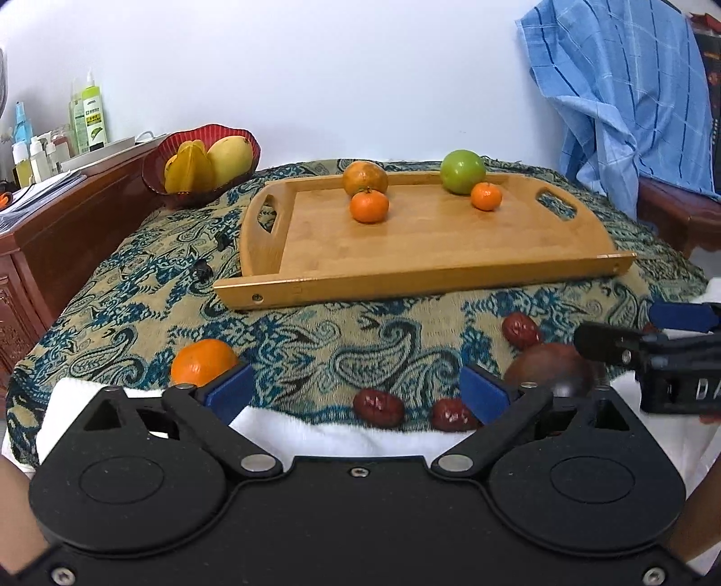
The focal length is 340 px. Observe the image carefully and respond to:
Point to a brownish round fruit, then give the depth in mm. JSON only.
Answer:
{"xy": [365, 178], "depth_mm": 363}

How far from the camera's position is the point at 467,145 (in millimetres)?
749

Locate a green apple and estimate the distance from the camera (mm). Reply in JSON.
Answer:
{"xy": [463, 171], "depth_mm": 388}

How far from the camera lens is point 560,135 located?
0.74m

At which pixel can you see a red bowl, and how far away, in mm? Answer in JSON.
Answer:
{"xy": [153, 167], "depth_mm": 496}

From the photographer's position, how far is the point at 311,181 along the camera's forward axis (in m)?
0.43

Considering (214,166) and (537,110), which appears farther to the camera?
(537,110)

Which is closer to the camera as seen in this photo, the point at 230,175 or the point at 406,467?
the point at 406,467

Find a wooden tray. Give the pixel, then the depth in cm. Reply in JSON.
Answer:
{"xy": [424, 277], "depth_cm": 23.9}

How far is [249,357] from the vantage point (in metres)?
0.21

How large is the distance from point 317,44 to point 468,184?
0.51 metres

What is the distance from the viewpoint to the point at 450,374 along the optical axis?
0.653 ft

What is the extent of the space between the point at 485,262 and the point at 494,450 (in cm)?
19.6

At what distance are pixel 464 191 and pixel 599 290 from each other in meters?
0.21

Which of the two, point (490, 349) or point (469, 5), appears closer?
point (490, 349)

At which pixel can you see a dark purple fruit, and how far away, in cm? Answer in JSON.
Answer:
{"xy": [548, 365], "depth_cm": 14.9}

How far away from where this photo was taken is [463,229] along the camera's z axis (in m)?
0.33

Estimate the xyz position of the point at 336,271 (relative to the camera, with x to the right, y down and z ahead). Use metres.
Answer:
(-0.015, -0.009, 0.234)

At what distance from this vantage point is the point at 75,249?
34.9cm

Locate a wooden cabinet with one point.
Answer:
(68, 226)

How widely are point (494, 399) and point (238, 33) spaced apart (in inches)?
32.17

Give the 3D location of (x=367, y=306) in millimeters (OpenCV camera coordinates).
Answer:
(6, 16, 244)

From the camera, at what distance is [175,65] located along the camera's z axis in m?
0.57
